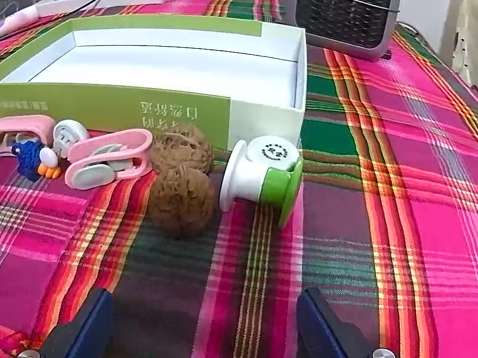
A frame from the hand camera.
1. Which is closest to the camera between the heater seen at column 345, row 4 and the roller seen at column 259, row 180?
the roller
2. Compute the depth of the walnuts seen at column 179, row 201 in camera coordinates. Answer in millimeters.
128 mm
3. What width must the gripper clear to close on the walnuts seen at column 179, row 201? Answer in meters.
0.024 m
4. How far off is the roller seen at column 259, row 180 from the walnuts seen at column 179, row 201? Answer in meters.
0.035 m
